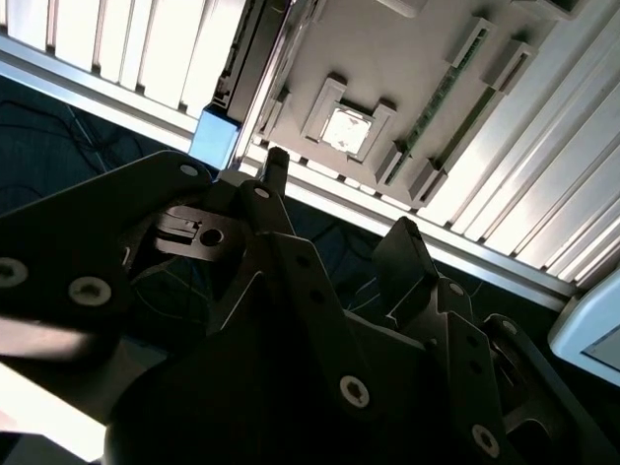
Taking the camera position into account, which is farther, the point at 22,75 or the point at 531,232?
the point at 531,232

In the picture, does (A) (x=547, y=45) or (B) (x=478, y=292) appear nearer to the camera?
(A) (x=547, y=45)

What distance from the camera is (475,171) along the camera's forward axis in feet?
1.182

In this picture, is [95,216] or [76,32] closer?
[95,216]

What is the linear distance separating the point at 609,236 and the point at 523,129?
0.505 feet

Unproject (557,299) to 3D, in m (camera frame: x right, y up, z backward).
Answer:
(0.274, -0.075, -0.431)

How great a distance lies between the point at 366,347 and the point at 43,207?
0.228ft

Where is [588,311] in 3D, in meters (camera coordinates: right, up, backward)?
(0.281, -0.080, -0.391)

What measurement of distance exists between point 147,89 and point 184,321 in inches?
56.89

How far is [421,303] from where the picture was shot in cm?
12.2

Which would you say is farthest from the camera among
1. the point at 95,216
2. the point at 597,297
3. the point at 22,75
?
the point at 597,297

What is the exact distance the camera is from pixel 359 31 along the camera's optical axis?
29.9cm

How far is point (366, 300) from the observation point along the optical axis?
1.524m

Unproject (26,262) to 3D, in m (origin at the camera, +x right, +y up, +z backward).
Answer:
(-0.045, -0.005, -0.061)

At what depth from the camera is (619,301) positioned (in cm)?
38.3

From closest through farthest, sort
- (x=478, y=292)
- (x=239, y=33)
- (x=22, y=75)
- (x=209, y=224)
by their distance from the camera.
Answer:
(x=209, y=224), (x=239, y=33), (x=22, y=75), (x=478, y=292)

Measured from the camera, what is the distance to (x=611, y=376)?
1.448 ft

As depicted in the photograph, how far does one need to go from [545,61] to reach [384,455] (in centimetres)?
34.6

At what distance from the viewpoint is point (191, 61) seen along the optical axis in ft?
1.071

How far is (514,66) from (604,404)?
1.963 meters

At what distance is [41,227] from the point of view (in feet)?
0.222

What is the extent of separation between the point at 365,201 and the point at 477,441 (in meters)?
0.327

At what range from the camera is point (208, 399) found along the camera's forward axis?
61 mm
